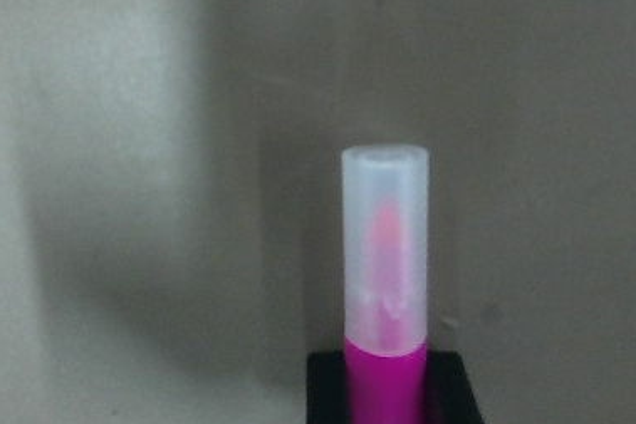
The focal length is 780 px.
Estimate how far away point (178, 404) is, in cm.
15.6
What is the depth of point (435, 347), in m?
0.16
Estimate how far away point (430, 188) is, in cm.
15.0
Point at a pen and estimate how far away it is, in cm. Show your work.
Location: (383, 178)
Edges: (346, 334), (425, 334)
Size in pixels = 425 - 346 = 79 px
Physical size ~ 1.5 cm
Distance from the camera = focal length * physical size / size in pixels = 780 * 1.5 / 79 = 14.8 cm
